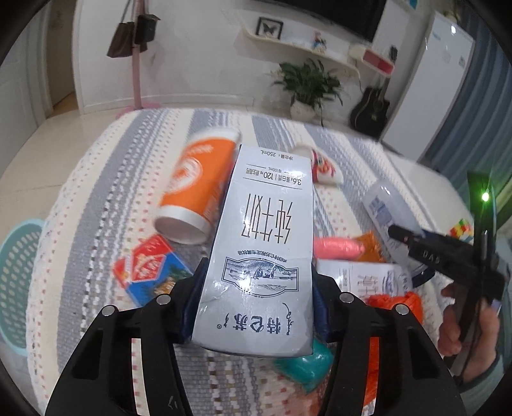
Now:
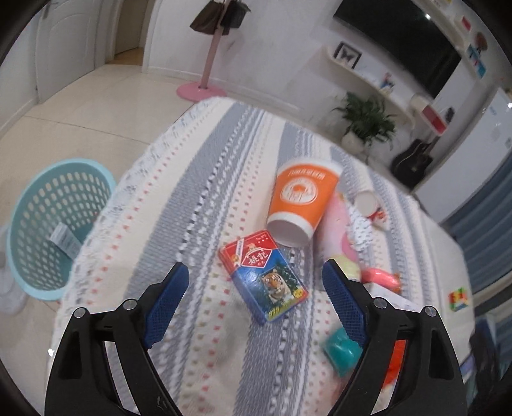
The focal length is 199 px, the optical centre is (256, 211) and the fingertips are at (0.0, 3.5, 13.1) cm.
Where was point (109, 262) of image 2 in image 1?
[43, 306]
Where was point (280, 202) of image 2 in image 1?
[164, 196]
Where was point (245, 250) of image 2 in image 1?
[134, 263]
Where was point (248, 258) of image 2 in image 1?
[138, 272]
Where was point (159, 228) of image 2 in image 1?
[71, 263]
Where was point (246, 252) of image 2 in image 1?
[135, 265]
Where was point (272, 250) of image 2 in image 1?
[165, 255]
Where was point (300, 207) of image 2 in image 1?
[180, 194]
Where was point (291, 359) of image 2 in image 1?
[229, 381]
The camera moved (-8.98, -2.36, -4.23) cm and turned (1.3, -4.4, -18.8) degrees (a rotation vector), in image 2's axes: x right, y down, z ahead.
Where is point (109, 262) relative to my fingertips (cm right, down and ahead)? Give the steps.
In image 1: (43, 306)
Lens distortion: too large to triangulate
Depth by eye ≈ 14.5 cm
Right of the camera ≈ -13.9 cm
Down from the camera ≈ 4.8 cm
From the fingertips = (right, down, depth) − fingertips = (-13.9, 4.8, 14.5) − (0.0, 3.5, 13.1) = (-13.9, 1.3, 1.4) cm
If I closed now, would that point be between the fingertips? no
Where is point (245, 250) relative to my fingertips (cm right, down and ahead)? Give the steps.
In image 1: (134, 263)
Lens distortion: too large to triangulate
Depth by eye ≈ 19.0 cm
Right of the camera = (x − centre x) × depth / focal length = (245 − 256) × 19.0 / 199 = -1.1 cm
Down from the camera = (y − centre y) × depth / focal length = (250 − 211) × 19.0 / 199 = 3.7 cm
From the fingertips = (right, down, depth) − fingertips = (-1.1, 3.7, 19.0) − (0.0, 3.5, 13.1) = (-1.1, 0.2, 5.9) cm
If I closed now, would that point be between the fingertips? no
